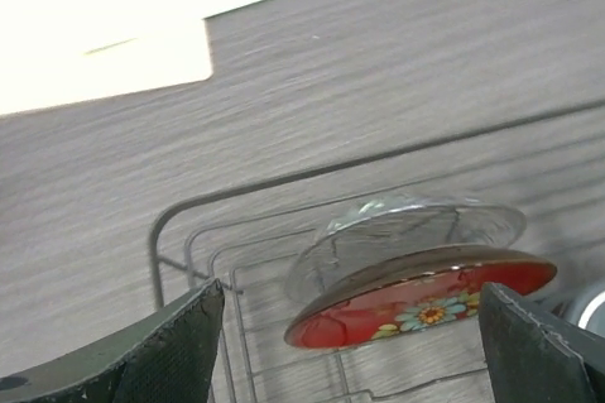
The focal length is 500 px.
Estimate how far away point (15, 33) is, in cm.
42.0
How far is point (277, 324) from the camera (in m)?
0.363
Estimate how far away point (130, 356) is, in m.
0.089
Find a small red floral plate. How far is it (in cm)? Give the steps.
Pixel: (407, 281)
Endpoints: (292, 322), (545, 259)
Apparent span = sqrt((545 - 292)^2 + (322 - 259)^2) = 261 px
Physical span: about 12.8 cm
Depth = focal length * physical span / apparent span = 500 * 12.8 / 261 = 24.5 cm
